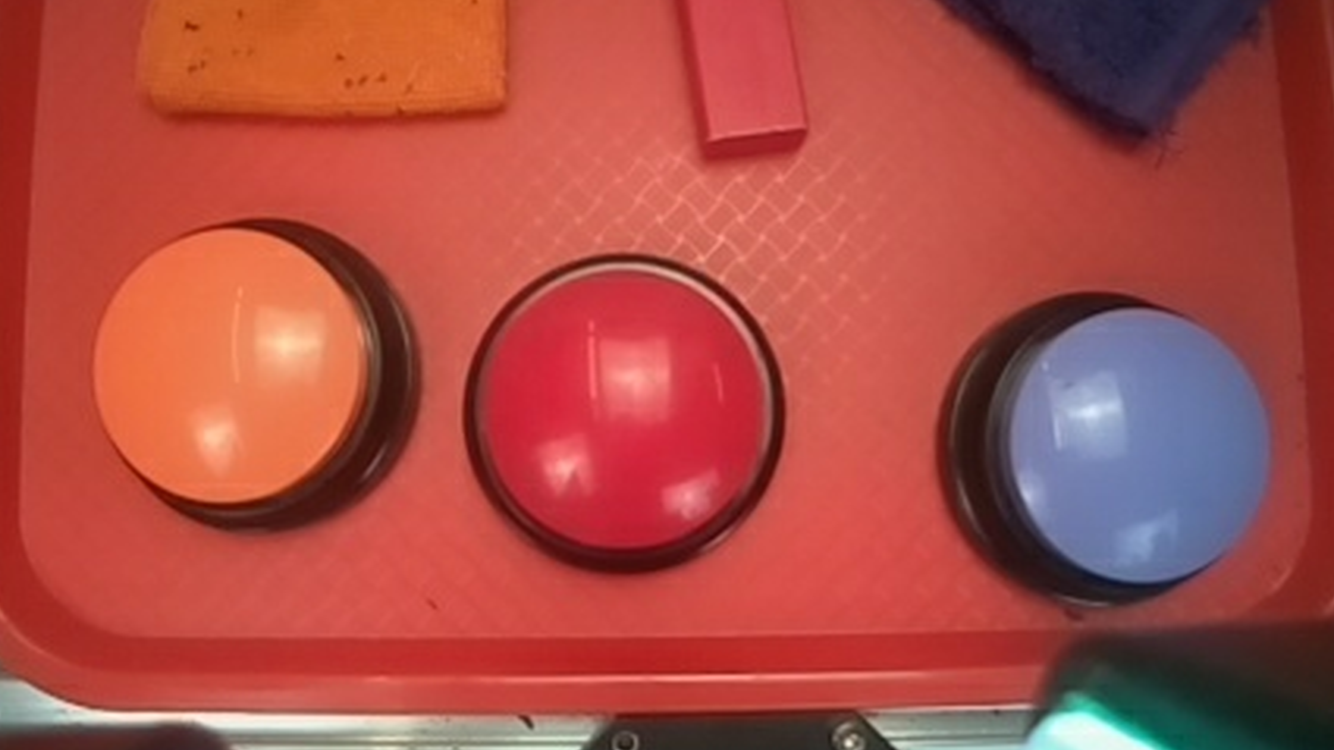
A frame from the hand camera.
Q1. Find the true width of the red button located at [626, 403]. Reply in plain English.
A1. That'd be about 0.078 meters.

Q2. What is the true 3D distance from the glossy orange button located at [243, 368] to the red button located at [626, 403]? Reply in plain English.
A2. ~0.096 meters

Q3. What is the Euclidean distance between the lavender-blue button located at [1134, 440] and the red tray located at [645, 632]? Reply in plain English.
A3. About 0.137 meters.

